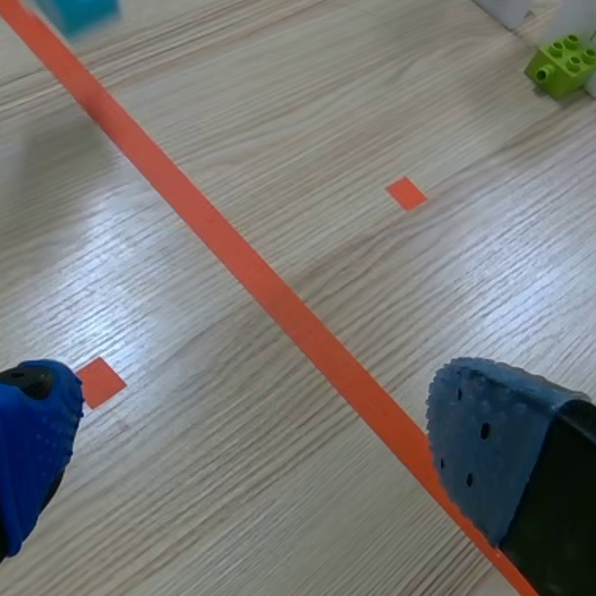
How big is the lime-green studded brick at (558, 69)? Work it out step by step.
True span ~ 4.0 cm
Opposite edges: (544, 89), (580, 42)
Span in the image = sqrt((580 - 544)**2 + (89 - 42)**2) = 59 px
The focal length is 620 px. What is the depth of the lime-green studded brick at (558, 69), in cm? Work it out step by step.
Depth = focal length * true span / span in the image = 620 * 4.0 / 59 = 42.0 cm
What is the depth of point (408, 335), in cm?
31.7
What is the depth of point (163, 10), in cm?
39.7
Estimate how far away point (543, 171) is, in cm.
38.1
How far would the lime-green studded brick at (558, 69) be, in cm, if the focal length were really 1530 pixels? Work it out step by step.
Depth = focal length * true span / span in the image = 1530 * 4.0 / 59 = 103.7 cm
